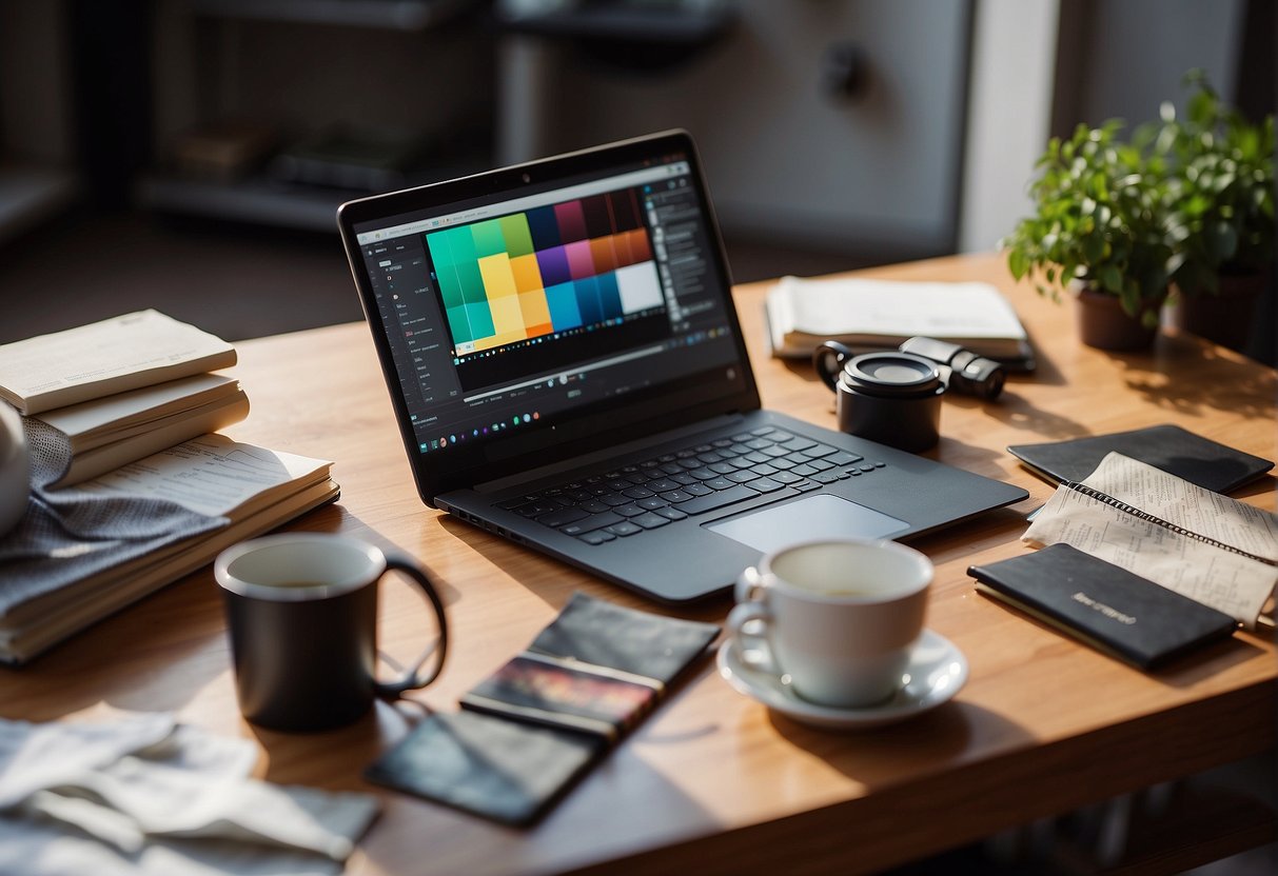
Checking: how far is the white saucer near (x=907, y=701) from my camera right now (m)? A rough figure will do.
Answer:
roughly 1.02 m
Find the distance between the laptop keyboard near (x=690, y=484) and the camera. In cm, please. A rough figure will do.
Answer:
roughly 123 cm
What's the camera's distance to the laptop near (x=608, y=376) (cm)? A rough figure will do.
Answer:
roughly 129 cm
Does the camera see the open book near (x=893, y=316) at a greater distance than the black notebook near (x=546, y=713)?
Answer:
yes
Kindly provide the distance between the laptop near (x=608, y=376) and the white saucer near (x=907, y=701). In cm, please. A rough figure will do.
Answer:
roughly 36 cm
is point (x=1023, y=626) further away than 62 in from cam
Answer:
no
